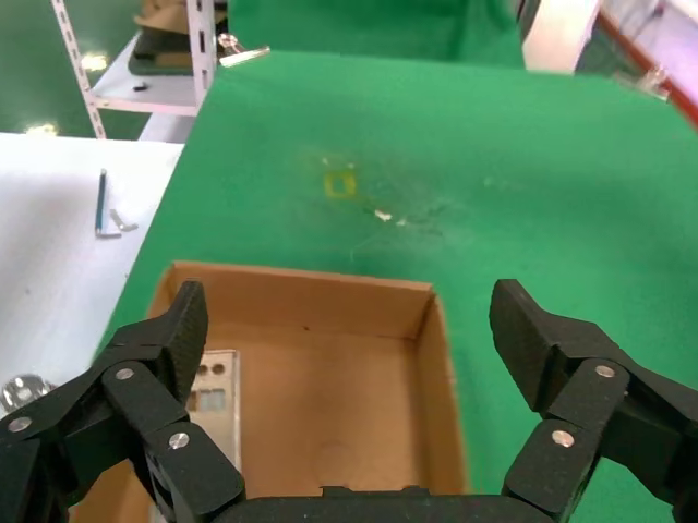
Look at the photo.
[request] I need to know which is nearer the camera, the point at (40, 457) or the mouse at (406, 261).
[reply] I can't spot any mouse.
[request] Locate the box and estimate the distance from the camera (mm).
[reply] (322, 290), 317 millimetres
